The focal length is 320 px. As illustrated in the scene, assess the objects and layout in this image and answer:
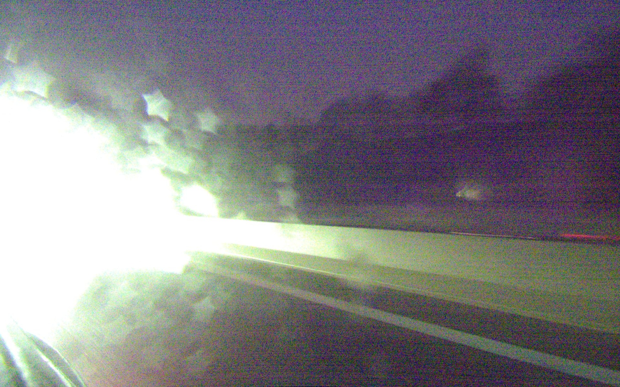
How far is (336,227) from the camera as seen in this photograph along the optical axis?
615 cm

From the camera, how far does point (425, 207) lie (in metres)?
29.0

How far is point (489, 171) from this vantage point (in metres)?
29.7

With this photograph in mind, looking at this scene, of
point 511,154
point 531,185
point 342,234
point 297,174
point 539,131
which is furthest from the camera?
point 297,174

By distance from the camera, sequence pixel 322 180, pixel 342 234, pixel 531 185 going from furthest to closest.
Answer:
pixel 322 180 > pixel 531 185 > pixel 342 234

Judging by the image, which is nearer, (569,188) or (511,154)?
(569,188)

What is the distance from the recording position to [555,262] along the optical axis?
3.87 m

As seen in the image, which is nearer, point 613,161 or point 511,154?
point 613,161

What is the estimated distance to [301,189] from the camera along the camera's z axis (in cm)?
4400

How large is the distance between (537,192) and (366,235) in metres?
26.3

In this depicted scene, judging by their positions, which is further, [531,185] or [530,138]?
[530,138]

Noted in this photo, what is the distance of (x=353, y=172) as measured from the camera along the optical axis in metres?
40.7

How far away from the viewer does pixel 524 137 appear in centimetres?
3506

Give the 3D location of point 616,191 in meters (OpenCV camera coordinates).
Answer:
(21.67, -0.09, 22.40)

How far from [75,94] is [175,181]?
71633 millimetres

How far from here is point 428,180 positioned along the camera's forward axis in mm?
32409

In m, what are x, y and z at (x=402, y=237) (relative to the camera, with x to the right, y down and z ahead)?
(1.59, 0.72, 5.25)

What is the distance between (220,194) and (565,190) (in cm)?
4743

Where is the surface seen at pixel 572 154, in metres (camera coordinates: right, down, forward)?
(19.93, -2.77, 24.03)

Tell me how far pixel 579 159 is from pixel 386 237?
1139 inches

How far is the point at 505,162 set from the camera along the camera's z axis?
2904cm

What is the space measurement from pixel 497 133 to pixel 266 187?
1275 inches

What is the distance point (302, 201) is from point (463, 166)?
19376 millimetres
